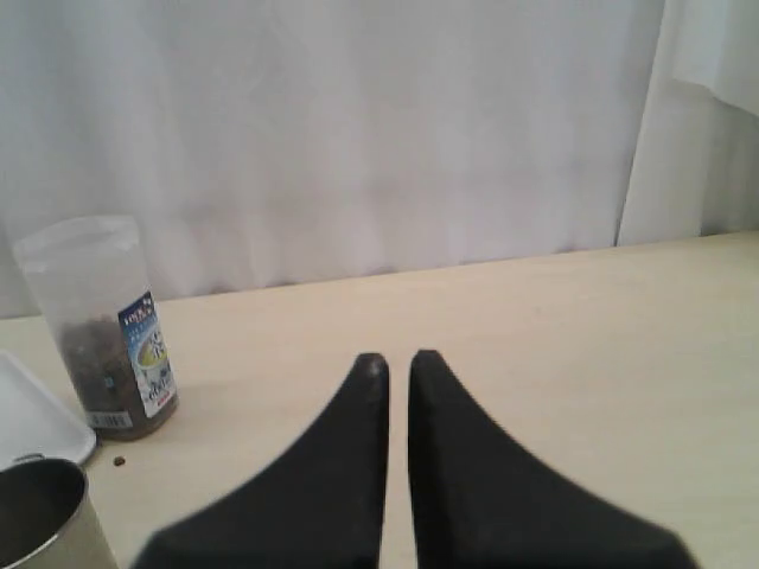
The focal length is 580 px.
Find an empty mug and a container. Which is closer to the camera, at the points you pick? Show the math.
Empty mug: at (42, 522), depth: about 34.3 cm
Container: at (101, 326), depth: about 43.3 cm
Compare the depths: 34.3 < 43.3
Answer: empty mug
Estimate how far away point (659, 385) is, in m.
0.476
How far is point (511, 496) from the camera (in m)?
0.066
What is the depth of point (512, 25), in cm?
62.3
